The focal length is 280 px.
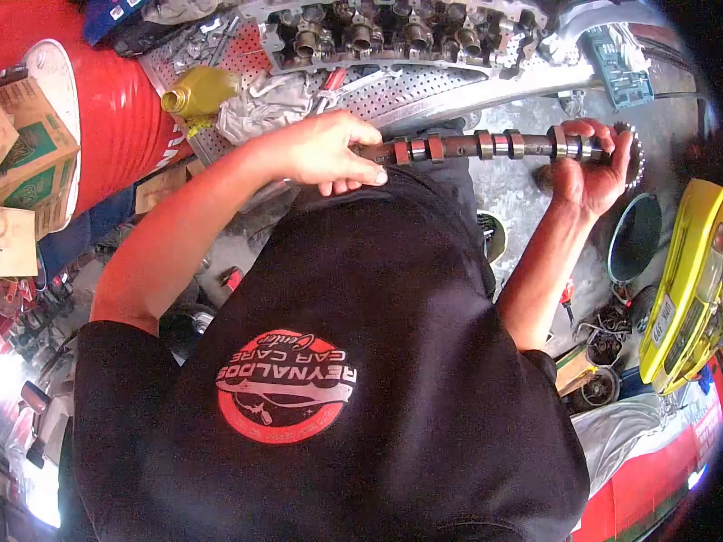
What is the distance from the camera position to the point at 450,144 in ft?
0.803

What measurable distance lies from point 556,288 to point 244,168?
0.355 metres

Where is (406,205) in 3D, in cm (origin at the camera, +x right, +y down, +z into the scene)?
(5.0, -7.0, 29.2)

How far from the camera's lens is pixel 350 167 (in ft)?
0.782

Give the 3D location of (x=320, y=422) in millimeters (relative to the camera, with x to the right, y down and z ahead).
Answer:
(-18, 76, 124)

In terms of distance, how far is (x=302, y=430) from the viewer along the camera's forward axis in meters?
0.119

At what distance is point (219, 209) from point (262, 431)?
0.188m

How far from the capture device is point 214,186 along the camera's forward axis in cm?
20.3

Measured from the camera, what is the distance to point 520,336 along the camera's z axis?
307 mm

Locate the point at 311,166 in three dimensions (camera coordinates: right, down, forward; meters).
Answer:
(-0.042, -0.091, 0.229)

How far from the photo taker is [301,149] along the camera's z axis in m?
0.220

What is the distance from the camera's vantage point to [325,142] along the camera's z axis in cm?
22.2

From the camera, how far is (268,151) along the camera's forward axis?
209 millimetres

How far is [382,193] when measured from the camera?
0.988 ft
